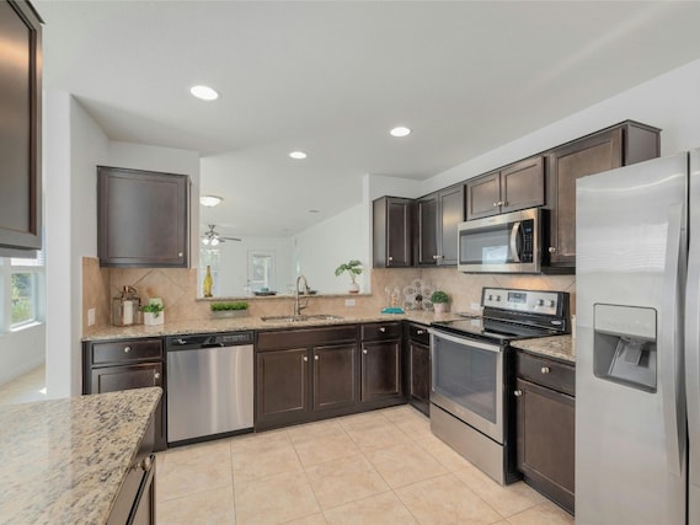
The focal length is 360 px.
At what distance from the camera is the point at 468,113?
263cm

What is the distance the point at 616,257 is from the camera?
156cm

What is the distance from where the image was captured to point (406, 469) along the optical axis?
8.07 feet

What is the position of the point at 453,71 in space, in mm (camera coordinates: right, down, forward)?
(608, -1114, 2090)

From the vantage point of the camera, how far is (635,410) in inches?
58.3

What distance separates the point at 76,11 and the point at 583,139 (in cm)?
274

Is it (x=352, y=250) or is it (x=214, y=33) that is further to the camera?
(x=352, y=250)

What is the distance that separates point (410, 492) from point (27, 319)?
20.2 ft

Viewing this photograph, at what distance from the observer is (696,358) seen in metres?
1.25

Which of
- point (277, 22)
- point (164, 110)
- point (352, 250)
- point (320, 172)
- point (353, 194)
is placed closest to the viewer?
point (277, 22)

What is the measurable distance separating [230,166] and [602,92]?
3436 mm

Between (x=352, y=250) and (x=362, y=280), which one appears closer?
(x=362, y=280)

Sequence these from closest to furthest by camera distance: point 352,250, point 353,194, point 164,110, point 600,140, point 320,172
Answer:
point 600,140 → point 164,110 → point 320,172 → point 353,194 → point 352,250

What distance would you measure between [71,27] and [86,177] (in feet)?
3.92

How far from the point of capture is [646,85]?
214 centimetres

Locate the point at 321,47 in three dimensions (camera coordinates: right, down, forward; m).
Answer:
(-0.14, -1.13, 1.90)

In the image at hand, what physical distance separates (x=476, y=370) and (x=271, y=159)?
9.23 ft

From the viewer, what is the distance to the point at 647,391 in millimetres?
1439

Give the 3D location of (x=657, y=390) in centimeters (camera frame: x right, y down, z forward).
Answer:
(124, 51, 140)

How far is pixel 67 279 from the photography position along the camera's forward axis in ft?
8.09

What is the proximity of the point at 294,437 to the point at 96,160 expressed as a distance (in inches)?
107

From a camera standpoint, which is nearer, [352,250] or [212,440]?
[212,440]

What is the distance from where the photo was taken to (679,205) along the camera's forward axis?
134 centimetres
